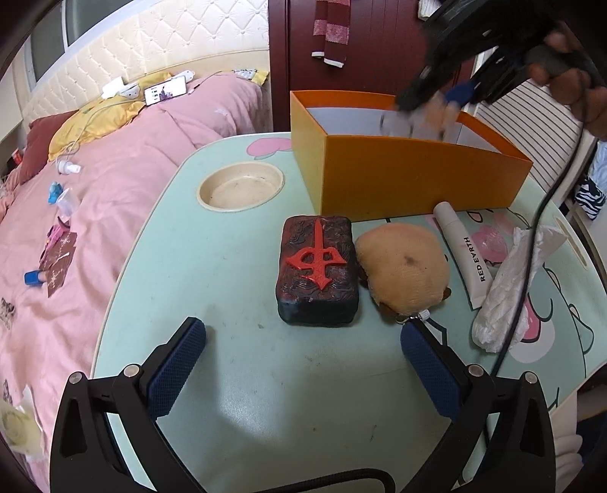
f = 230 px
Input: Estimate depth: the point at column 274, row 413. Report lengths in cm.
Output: ~8.7 centimetres.
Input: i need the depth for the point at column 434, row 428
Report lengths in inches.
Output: ~3.0 inches.
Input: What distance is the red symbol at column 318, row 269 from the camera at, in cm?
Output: ~10.3 centimetres.
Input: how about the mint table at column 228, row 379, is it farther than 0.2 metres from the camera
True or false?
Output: False.
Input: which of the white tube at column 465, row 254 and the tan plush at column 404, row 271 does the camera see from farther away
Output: The white tube.
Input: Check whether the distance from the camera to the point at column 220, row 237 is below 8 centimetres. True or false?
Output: False.
